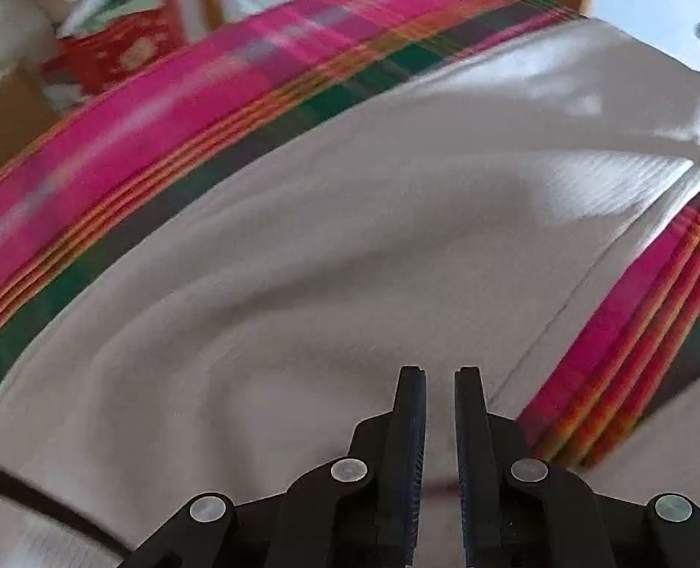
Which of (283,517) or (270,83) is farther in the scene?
(270,83)

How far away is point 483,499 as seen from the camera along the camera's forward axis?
0.224 ft

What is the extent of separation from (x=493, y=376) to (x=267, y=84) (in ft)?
0.775

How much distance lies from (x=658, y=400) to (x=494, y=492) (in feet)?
0.438

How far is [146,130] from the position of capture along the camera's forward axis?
0.918 feet

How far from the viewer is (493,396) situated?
16.2 centimetres

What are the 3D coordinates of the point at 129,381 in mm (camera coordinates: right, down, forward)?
(-91, 40, 170)

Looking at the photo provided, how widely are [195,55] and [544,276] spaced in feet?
1.016

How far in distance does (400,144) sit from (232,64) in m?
0.160

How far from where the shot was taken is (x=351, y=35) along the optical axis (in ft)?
1.024

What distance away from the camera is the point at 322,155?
0.791ft

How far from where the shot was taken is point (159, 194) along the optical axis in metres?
0.245

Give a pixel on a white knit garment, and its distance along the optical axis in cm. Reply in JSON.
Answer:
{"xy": [314, 257], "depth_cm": 18.9}

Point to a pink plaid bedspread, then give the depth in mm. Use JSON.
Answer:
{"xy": [164, 166], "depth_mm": 257}

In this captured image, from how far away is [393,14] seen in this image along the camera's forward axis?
0.326 metres

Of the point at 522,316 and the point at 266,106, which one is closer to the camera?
the point at 522,316

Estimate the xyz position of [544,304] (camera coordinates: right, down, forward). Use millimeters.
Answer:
(80, 9, 179)

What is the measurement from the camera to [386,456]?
0.082m

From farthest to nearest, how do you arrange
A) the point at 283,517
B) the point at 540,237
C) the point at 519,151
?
1. the point at 519,151
2. the point at 540,237
3. the point at 283,517
